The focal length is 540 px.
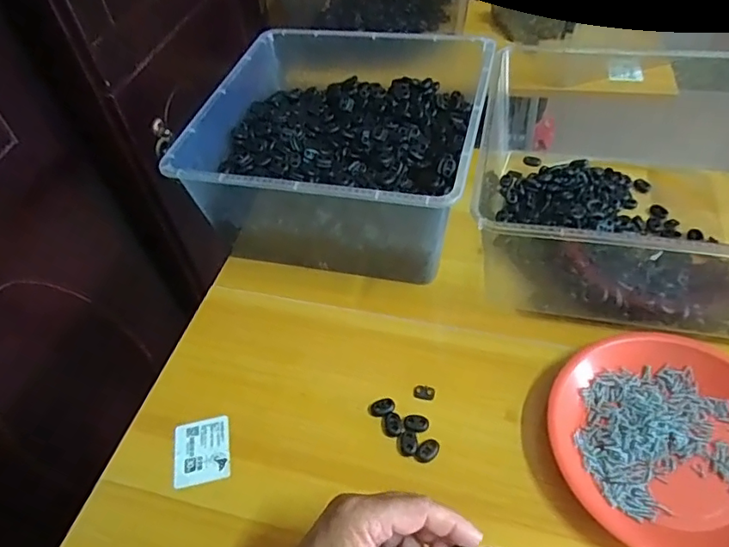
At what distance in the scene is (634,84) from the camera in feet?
2.71

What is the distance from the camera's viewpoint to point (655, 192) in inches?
25.63

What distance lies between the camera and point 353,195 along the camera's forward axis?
19.21 inches

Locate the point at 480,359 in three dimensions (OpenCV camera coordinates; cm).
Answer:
(11.3, 8.4, 52.6)

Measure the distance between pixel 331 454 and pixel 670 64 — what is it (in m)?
0.77

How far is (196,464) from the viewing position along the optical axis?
18.85 inches

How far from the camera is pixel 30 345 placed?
1.871 feet

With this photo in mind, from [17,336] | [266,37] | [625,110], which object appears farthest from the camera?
[625,110]

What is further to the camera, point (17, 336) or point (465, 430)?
point (17, 336)

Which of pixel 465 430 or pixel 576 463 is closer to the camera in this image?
pixel 576 463

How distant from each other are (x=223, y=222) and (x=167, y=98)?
0.616ft

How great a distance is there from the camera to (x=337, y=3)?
1.04 metres

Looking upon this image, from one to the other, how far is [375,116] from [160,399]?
0.41 m

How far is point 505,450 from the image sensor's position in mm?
462

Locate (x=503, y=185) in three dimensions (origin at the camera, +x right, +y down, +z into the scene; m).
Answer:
(0.169, -0.107, 0.657)

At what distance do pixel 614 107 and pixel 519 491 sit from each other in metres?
1.39

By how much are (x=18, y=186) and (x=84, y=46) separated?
0.509 feet

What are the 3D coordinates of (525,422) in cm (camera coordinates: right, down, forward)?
(14.2, 13.2, 47.6)

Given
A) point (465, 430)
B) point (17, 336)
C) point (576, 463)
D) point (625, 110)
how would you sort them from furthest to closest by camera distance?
1. point (625, 110)
2. point (17, 336)
3. point (465, 430)
4. point (576, 463)

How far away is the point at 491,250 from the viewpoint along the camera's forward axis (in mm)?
595

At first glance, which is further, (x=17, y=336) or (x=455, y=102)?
(x=455, y=102)

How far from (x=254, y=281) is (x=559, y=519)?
38.5 cm

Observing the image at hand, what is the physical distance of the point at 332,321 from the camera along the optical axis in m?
0.57
